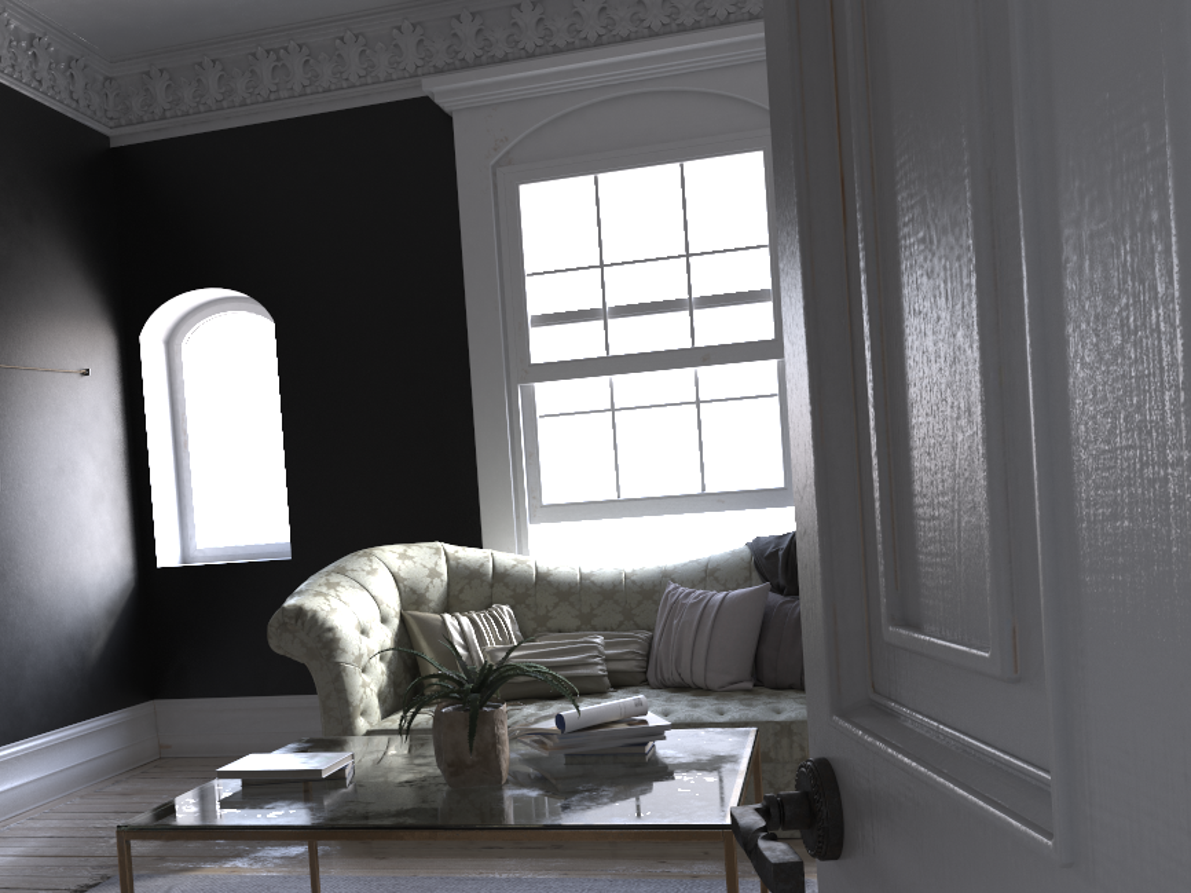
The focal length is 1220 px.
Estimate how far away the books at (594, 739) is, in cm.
341.0
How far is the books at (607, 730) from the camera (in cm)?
339.5
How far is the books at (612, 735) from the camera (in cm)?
339.9
